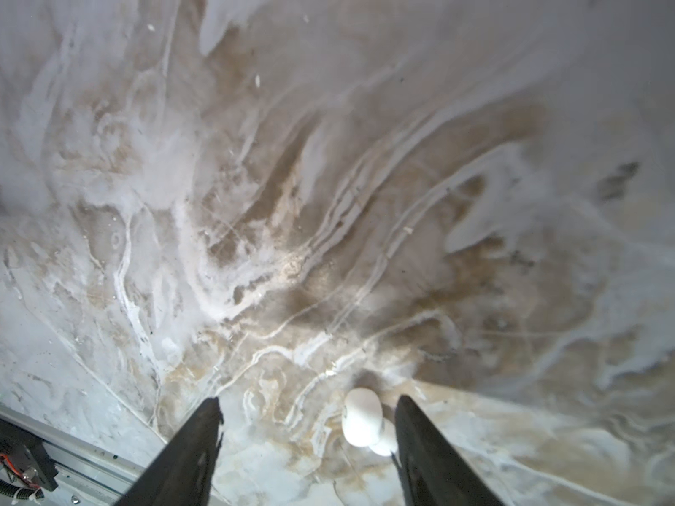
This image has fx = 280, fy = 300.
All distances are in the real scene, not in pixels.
> From the point at (x=322, y=138), how far is the point at (x=468, y=322)? Answer in a sentence.
The actual distance between the point at (x=322, y=138) and the point at (x=468, y=322) is close to 7.1cm.
> From the camera, how far is the point at (x=229, y=443)? Answer in a sentence.
Seen from the camera, the point at (x=229, y=443) lies at a depth of 15.8cm.
> Looking at this photo, what's the depth of the point at (x=12, y=271)? Answer in a sentence.
The distance between the camera and the point at (x=12, y=271) comes out to 15.5cm.
> Distance of the point at (x=322, y=138) from the lens? Answer in a sentence.
The camera depth at the point at (x=322, y=138) is 8.5cm.
> I want to know how far the point at (x=621, y=296) is from the camera. Answer in a sentence.
The z-distance from the camera to the point at (x=621, y=296) is 8.3cm.
> Is it more than 20cm from the camera to the point at (x=468, y=322)?
no
> need distance the point at (x=229, y=443) to the point at (x=426, y=259)
Answer in a sentence.
The Euclidean distance from the point at (x=229, y=443) to the point at (x=426, y=259) measures 15.1cm.
